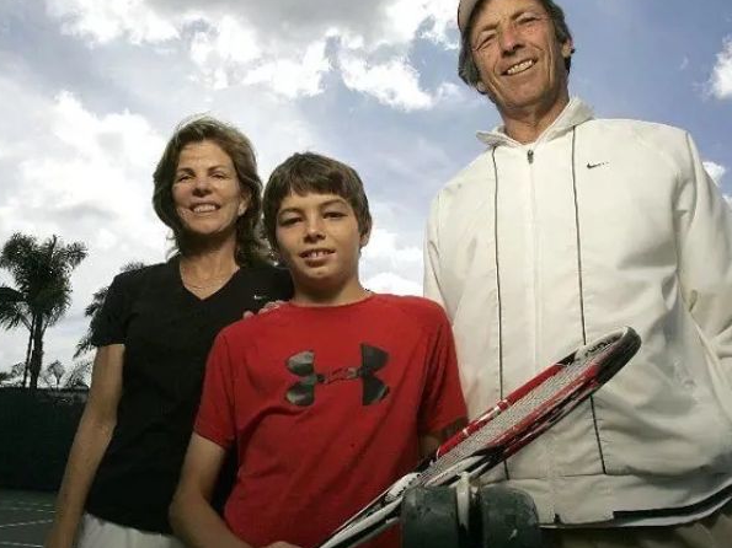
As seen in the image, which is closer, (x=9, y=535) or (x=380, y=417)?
(x=380, y=417)

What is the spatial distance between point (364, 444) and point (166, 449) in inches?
28.3

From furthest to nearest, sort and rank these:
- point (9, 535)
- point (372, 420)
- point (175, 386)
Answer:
point (9, 535) → point (175, 386) → point (372, 420)

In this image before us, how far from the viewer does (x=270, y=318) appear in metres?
2.14

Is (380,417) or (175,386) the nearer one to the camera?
(380,417)

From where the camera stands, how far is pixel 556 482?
5.87 feet

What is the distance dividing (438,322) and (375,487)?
484 millimetres

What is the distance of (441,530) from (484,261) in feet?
3.68

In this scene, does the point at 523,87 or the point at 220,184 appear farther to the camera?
the point at 220,184

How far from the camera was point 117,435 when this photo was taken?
2.40 meters

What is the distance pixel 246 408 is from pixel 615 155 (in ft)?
3.81

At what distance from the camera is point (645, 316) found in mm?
1829

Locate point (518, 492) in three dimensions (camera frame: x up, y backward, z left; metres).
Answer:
(-0.29, -1.02, -0.20)

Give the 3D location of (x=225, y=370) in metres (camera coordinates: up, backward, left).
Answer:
(-0.26, -2.07, 0.37)

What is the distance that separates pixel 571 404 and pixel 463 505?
2.01 ft

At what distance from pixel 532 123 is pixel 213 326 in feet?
3.70

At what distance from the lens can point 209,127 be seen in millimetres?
2692

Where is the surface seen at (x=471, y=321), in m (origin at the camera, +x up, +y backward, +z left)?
(-0.12, -2.02, -0.27)

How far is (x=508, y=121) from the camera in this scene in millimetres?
2285

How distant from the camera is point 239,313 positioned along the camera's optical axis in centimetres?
242

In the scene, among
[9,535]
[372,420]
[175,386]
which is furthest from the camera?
[9,535]

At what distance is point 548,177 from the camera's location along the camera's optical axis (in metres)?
2.04

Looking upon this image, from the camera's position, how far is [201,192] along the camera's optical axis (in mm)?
2561
